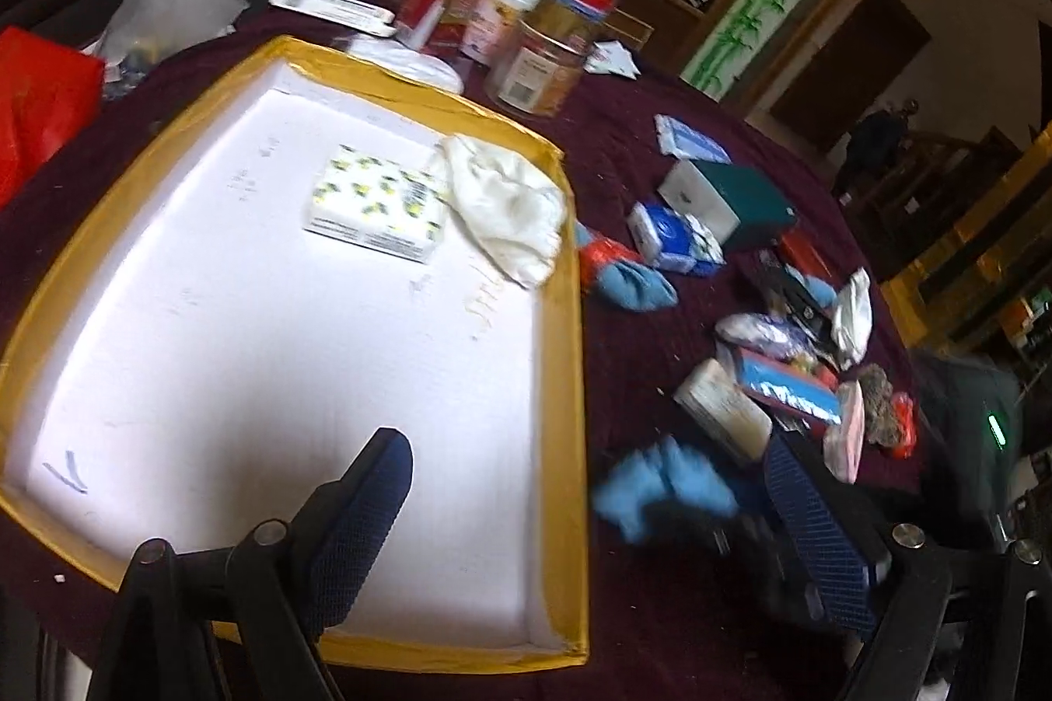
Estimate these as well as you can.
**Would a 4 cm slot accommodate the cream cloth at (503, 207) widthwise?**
No

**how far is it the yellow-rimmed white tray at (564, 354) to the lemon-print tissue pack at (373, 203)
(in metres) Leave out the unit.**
0.125

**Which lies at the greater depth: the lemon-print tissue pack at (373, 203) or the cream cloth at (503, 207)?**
cream cloth

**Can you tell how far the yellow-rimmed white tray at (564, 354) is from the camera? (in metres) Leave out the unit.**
0.227

